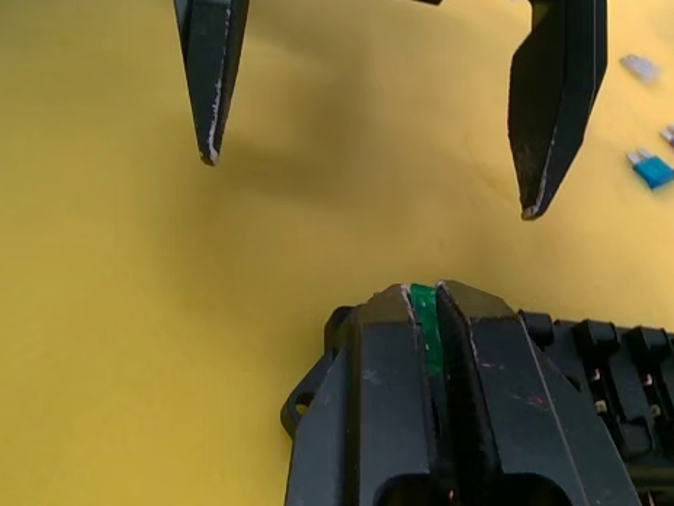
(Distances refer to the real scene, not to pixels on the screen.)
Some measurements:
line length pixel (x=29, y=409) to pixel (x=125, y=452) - 2.1 centimetres
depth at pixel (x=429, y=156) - 19.3 centimetres
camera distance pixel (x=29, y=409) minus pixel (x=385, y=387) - 5.1 centimetres
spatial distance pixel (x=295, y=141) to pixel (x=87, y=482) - 10.9 centimetres
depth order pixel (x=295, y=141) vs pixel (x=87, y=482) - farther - Pixel (x=295, y=141)
